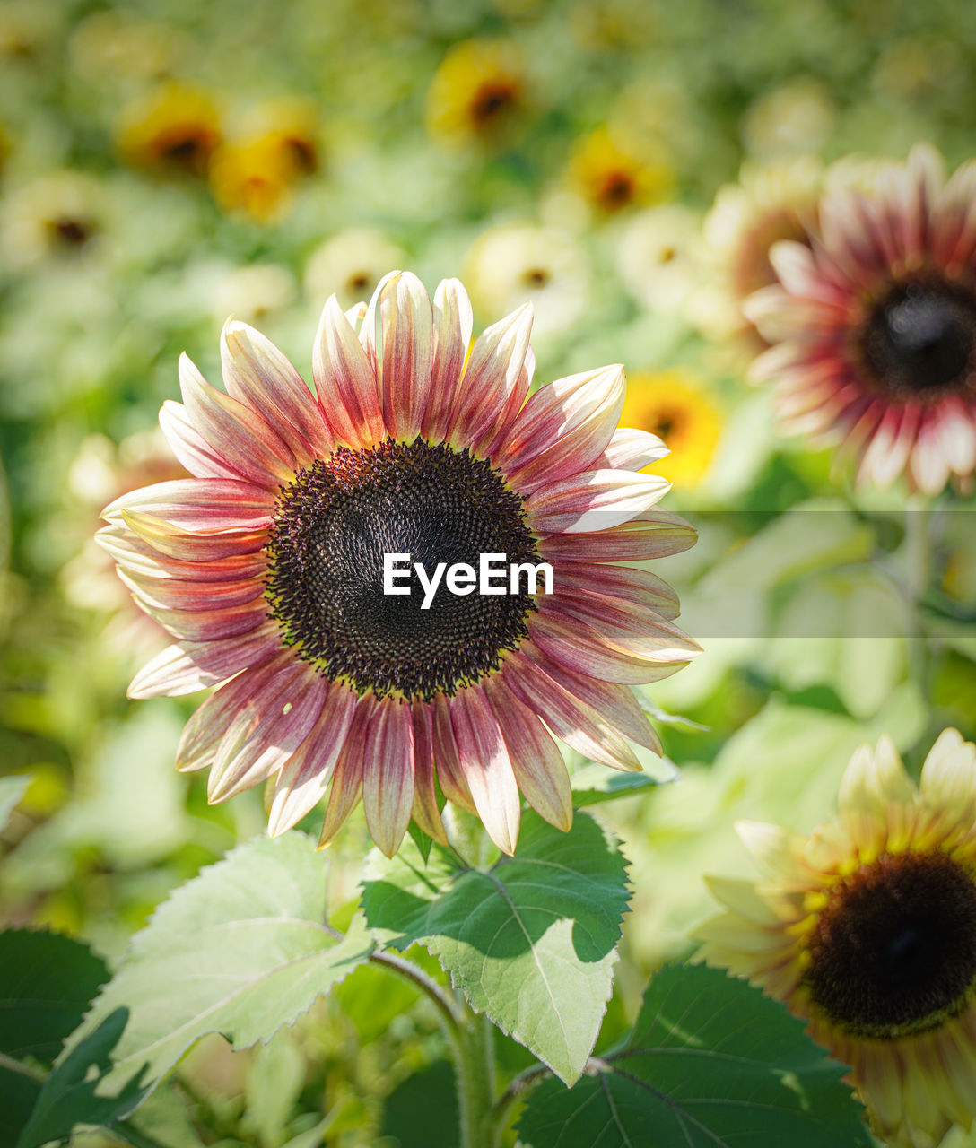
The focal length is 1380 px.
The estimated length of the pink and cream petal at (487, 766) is 4 cm.
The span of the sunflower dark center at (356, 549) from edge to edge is 7 cm.
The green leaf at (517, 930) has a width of 7 cm.
